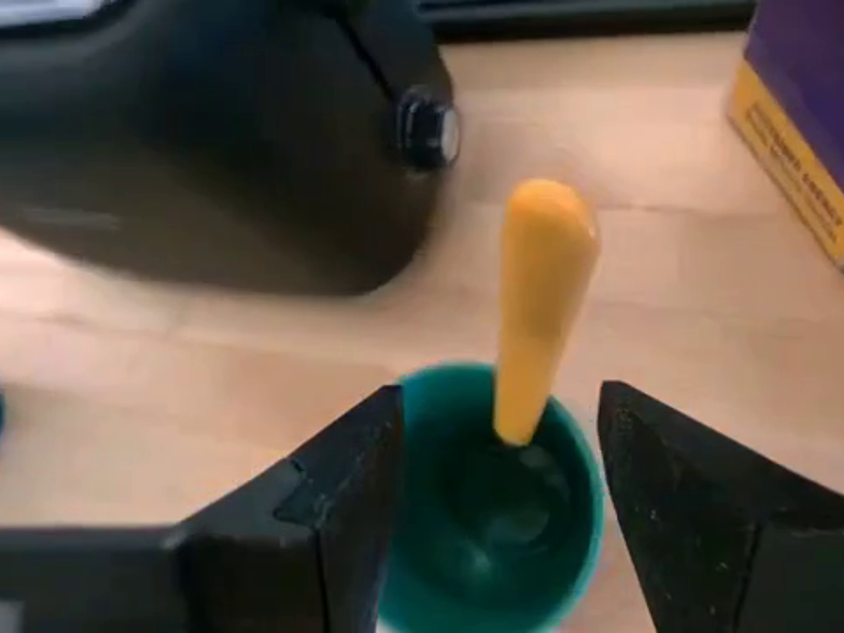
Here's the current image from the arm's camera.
According to the wrist camera, the cup @ (487, 510) sits relative to the claw's center line at 92 mm down.
To be in line with the spoon @ (535, 301), the fingertips should slide 7 mm to the right.
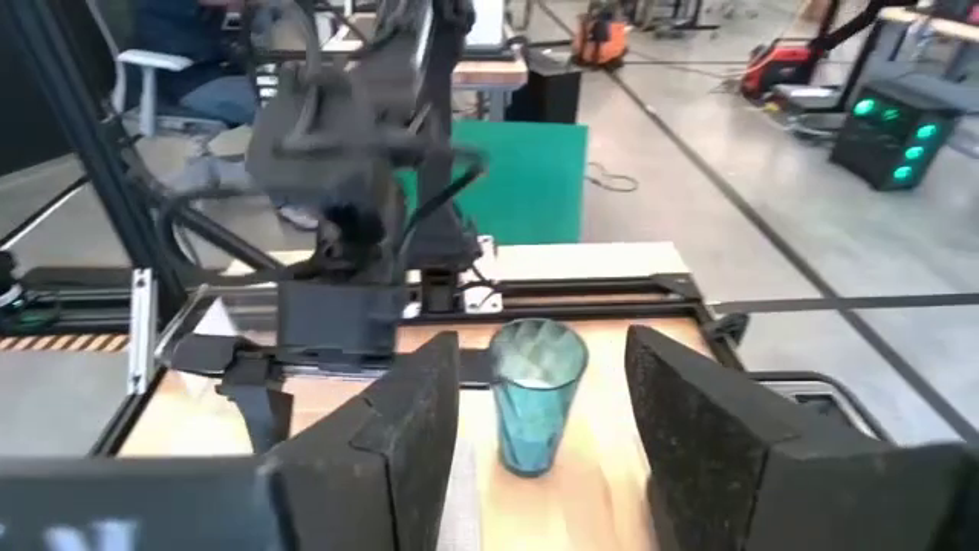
According to the wrist camera, the bluish tumbler @ (536, 389) sits relative to the claw's center line at 185 mm down.
